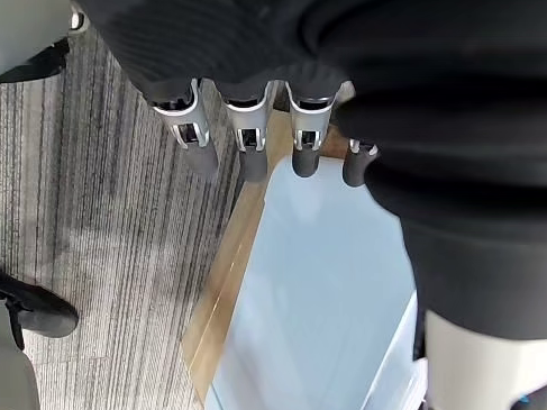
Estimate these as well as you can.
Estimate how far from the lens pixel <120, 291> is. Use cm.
64.4 centimetres
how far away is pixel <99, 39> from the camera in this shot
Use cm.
53.5 centimetres
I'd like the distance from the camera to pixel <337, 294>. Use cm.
32.1 centimetres
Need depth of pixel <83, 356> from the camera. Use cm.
64.9 centimetres
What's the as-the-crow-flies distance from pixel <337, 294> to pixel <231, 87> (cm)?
25.1 centimetres
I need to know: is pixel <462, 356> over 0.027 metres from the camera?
yep
